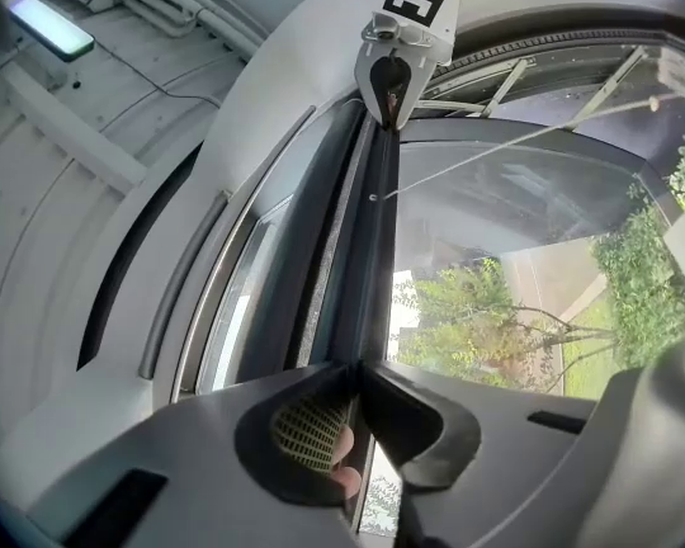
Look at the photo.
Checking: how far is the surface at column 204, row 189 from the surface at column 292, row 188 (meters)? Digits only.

0.400

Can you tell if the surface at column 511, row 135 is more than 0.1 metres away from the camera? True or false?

true

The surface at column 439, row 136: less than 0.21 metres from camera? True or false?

false

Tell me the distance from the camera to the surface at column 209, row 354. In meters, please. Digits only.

0.587

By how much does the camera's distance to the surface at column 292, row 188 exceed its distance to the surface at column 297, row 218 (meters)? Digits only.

0.460

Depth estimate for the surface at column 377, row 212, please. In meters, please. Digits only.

0.149

